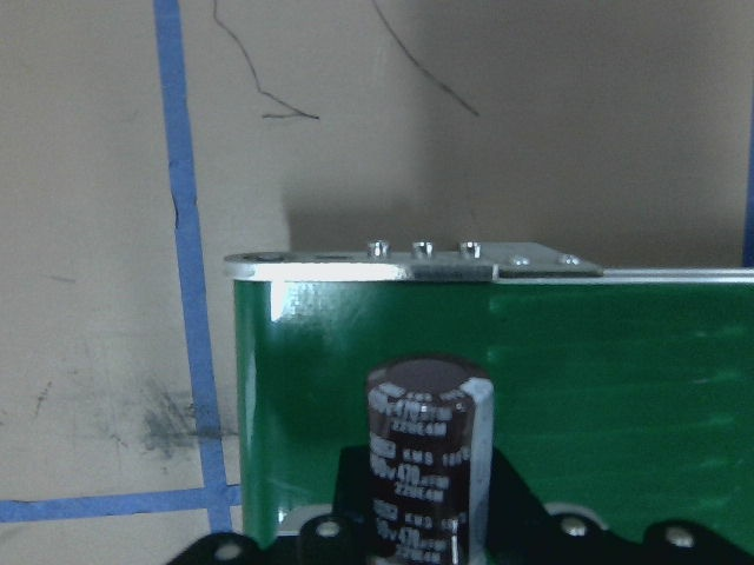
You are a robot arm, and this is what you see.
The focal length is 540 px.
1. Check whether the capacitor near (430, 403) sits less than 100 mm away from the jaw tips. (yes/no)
Yes.
